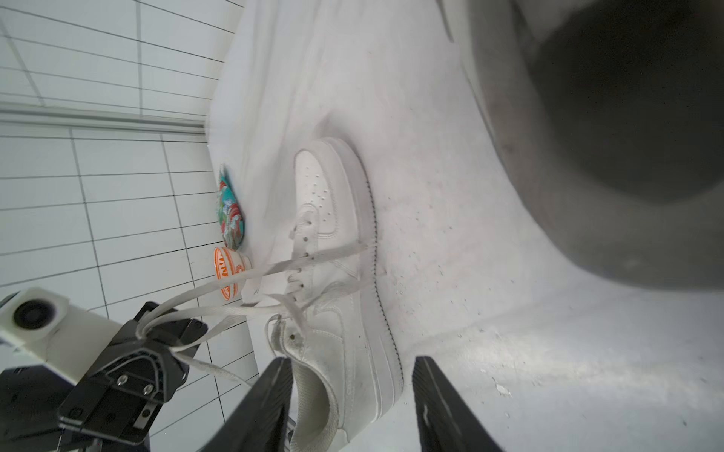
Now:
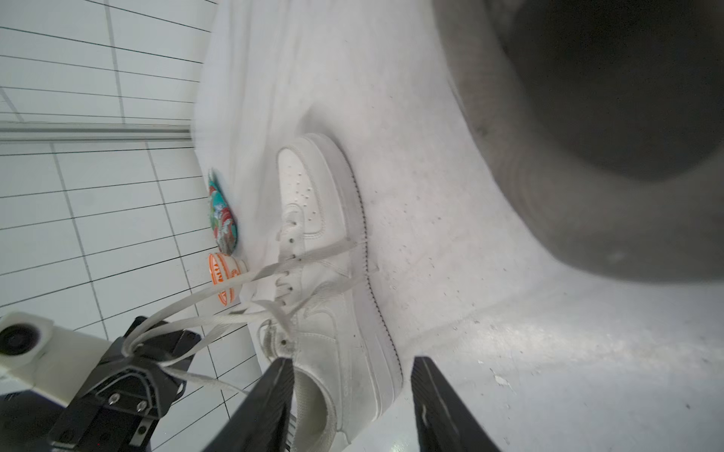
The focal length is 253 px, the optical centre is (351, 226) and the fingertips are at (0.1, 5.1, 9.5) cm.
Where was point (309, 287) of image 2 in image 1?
[319, 286]
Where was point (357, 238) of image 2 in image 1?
[368, 242]
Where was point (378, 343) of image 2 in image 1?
[381, 346]
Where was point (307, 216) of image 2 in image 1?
[322, 216]
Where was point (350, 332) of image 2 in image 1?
[356, 332]
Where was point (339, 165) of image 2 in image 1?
[355, 170]
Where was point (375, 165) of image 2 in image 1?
[390, 173]
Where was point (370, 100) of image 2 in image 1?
[389, 110]
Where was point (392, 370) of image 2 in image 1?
[393, 373]
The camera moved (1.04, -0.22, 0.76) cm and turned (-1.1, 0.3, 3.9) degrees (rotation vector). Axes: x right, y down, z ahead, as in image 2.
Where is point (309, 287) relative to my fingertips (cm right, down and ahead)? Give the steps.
Same point in image 1: (319, 286)
Lens distortion: small
Corrected for the turn = (319, 286) rotated by (1.1, -0.3, -3.9) degrees = (322, 283)
Shift in x = 322 - 309 = 13 px
Pixels from centre = 322 - 351 = -29 px
Depth = (focal length * move right - pixels from centre * move ahead) / shift = (253 * 1.04 - (-29) * 0.76) / 13 = (263.12 - (-22.04)) / 13 = 285.16 / 13 = 21.9 cm
Right of the camera ~ -3.7 cm
Down from the camera ~ 5.0 cm
From the fingertips = (right, down, depth) - fingertips = (-3.7, 5.0, 21.9) - (0.1, 5.1, 9.5) = (-3.8, -0.1, 12.4) cm
Between the fingers? no
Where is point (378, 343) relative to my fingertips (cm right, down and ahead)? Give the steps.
Same point in image 1: (381, 346)
Lens distortion: small
Corrected for the turn = (381, 346) rotated by (1.1, -0.3, -3.9) degrees = (387, 338)
Shift in x = 387 - 378 = 9 px, too small to triangulate
Estimated depth ~ 24.7 cm
Right of the camera ~ 2.6 cm
Down from the camera ~ 10.7 cm
From the fingertips = (right, down, depth) - fingertips = (2.6, 10.7, 24.7) - (0.1, 5.1, 9.5) = (2.5, 5.6, 15.2) cm
Between the fingers? no
